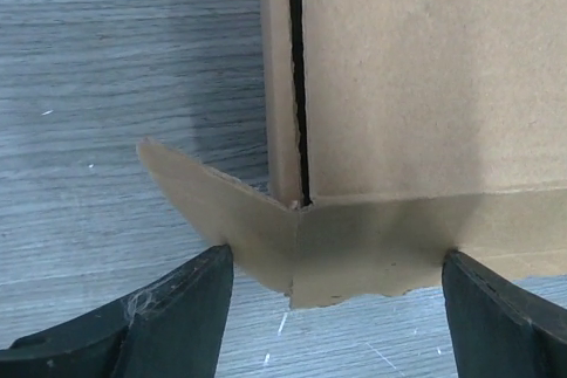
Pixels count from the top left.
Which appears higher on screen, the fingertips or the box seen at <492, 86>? the box seen at <492, 86>
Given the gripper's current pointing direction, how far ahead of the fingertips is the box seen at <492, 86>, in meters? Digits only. 0.015
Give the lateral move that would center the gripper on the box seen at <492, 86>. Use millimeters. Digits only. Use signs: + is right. +41
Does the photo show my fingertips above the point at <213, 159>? no
